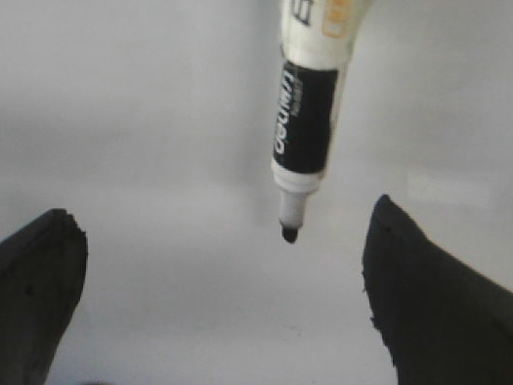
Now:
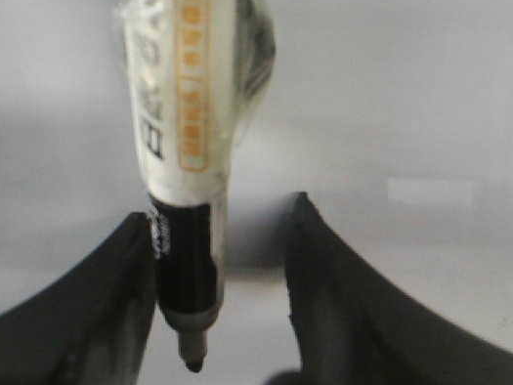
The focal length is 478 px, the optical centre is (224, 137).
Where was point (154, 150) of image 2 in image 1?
[302, 19]
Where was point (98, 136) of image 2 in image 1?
[222, 37]
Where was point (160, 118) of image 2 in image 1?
out of view
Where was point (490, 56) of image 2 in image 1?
out of view
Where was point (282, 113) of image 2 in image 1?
[381, 20]
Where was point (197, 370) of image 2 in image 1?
[292, 241]
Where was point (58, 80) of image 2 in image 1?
out of view
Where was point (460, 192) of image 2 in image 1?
out of view
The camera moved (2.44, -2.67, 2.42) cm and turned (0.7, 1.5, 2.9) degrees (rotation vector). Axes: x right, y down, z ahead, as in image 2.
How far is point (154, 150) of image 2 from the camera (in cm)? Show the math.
Match in image 1: (302, 19)
Lens distortion: small
With the camera's turn undone = (302, 19) rotated by (-0.7, -1.5, -2.9) degrees = (283, 22)
Disparity in x = 283 - 154 = 129 px
Pixels from centre = 283 - 224 = 59 px
Depth = (focal length · move right - pixels from centre · move ahead) / disparity = (478 · 2.44 - 59 · 2.42) / 129 = (1166.32 - 142.78) / 129 = 1023.54 / 129 = 7.9 cm
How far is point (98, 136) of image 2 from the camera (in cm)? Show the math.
Match in image 1: (222, 37)
Lens distortion: small
With the camera's turn undone = (222, 37) rotated by (-0.7, -1.5, -2.9) degrees = (205, 44)
Disparity in x = 205 - 98 = 107 px
Pixels from centre = 205 - 224 = -19 px
Depth = (focal length · move right - pixels from centre · move ahead) / disparity = (478 · 2.44 - (-19) · 2.42) / 107 = (1166.32 - (-45.98)) / 107 = 1212.3 / 107 = 11.3 cm
